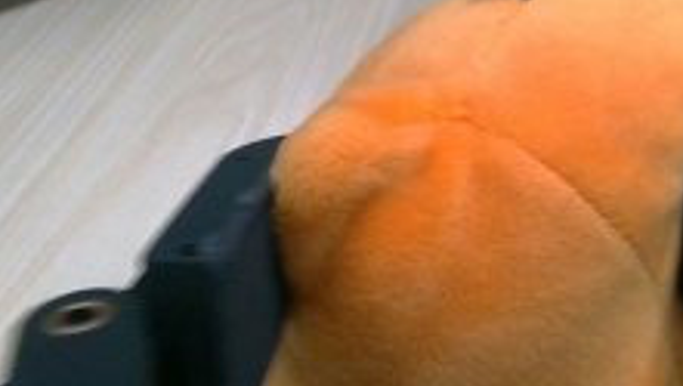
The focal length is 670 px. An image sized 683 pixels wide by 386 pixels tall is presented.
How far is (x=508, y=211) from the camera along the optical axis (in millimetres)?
83

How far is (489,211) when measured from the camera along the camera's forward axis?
0.083m

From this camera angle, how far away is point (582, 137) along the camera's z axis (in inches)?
3.27

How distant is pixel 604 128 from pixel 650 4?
0.097 feet

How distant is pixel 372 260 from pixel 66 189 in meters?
0.187

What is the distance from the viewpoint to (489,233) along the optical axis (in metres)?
0.083

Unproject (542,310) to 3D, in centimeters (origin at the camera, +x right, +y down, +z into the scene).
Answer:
(2.5, 1.5, 8.2)

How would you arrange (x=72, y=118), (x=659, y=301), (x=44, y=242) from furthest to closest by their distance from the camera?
(x=72, y=118)
(x=44, y=242)
(x=659, y=301)

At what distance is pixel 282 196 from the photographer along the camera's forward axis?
0.089 m

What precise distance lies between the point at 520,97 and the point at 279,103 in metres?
0.175

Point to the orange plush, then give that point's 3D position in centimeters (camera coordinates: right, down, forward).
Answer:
(548, 233), at (2.6, 0.5, 8.2)

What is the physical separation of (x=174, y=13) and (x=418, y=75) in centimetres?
22.4

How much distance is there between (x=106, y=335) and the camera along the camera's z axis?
6.7 centimetres

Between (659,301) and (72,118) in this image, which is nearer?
(659,301)

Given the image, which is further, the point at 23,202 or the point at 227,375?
the point at 23,202

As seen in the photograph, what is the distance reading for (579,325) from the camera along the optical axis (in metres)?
0.082

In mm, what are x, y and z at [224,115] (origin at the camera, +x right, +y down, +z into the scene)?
(-42, -29, 254)

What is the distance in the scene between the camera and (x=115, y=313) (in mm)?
69
